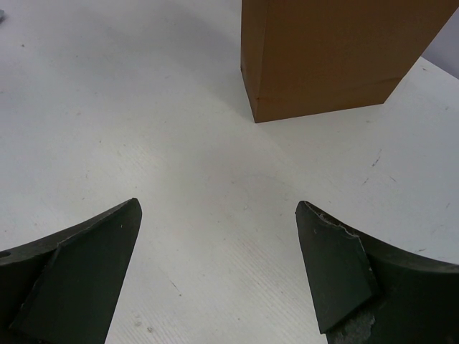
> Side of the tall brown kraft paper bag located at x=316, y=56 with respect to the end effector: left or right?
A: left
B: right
B
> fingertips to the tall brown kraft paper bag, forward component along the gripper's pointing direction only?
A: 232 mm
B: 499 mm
A
